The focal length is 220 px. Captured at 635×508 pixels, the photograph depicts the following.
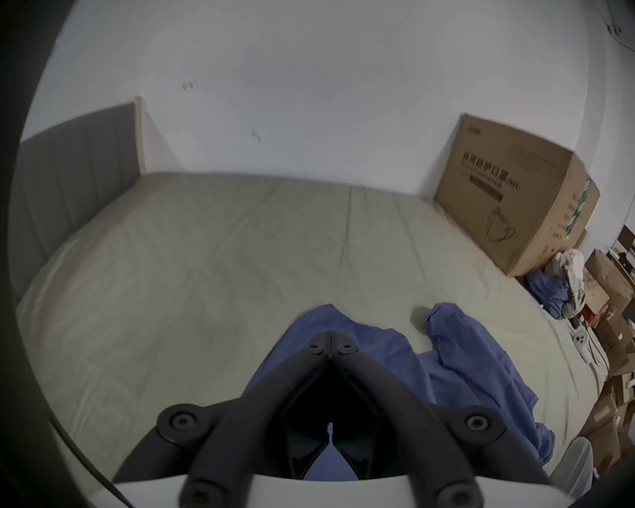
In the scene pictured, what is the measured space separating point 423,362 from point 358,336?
125 millimetres

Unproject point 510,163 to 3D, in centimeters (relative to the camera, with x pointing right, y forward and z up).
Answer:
(70.6, 52.3, 32.2)

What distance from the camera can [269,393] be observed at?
62 mm

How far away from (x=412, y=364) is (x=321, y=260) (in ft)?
0.956

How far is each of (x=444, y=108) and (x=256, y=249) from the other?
1.010 metres

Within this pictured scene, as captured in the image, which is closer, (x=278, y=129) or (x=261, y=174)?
(x=278, y=129)

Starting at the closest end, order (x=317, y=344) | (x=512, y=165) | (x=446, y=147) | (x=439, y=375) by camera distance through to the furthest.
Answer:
(x=317, y=344) → (x=439, y=375) → (x=512, y=165) → (x=446, y=147)

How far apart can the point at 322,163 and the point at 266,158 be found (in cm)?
24.8

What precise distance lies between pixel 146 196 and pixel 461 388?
1026 mm

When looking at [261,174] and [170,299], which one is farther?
[261,174]

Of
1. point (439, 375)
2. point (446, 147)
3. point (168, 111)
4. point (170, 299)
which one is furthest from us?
point (446, 147)

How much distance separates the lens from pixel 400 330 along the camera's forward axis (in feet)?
1.205

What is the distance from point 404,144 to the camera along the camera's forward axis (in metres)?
0.849

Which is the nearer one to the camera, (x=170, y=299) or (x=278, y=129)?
(x=170, y=299)

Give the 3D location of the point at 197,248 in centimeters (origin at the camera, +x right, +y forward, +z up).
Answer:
(-28.1, 45.4, 1.0)

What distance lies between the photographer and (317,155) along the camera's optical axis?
86.8 cm

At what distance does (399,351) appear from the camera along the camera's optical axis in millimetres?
314

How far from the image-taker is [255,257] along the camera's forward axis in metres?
0.465

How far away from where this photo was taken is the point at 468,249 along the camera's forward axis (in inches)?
25.63

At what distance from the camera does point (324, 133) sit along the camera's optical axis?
0.809 m

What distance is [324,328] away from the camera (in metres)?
0.347

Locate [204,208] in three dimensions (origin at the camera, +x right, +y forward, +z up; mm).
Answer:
(-349, 596, 134)

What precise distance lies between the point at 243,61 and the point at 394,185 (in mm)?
890
